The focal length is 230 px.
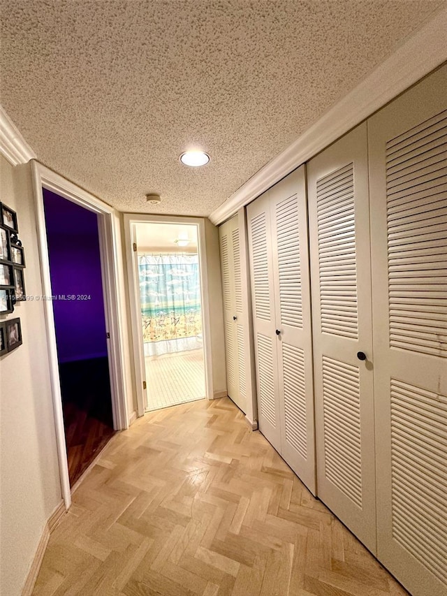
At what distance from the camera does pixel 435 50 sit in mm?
748

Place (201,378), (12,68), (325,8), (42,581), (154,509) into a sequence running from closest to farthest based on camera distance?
1. (325,8)
2. (12,68)
3. (42,581)
4. (154,509)
5. (201,378)

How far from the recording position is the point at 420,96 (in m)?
0.84

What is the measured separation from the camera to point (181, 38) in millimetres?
709

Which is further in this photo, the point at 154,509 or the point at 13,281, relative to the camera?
the point at 154,509

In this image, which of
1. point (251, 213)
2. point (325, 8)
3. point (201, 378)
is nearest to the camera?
point (325, 8)

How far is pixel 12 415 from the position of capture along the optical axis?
109 centimetres

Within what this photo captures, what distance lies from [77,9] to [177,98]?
1.24 feet

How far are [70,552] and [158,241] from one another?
153 inches

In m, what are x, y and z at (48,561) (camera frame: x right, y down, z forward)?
(-0.89, 1.34, 1.19)

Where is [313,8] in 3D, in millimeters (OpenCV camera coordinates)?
(253, -807, 650)

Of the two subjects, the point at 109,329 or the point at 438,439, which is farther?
the point at 109,329

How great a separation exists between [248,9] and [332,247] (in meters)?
0.95

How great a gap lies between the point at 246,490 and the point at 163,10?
228cm

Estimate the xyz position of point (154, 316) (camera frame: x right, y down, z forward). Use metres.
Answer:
(-1.37, 0.36, 4.58)

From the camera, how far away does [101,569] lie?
1146 millimetres

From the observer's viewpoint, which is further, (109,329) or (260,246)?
(109,329)

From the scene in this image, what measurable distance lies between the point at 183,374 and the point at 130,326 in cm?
150

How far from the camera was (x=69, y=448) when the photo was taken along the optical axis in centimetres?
205

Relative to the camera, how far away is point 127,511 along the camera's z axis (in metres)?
1.45

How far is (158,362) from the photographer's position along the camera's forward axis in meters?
4.33

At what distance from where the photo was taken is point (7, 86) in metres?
0.84

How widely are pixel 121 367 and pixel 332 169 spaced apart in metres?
2.33
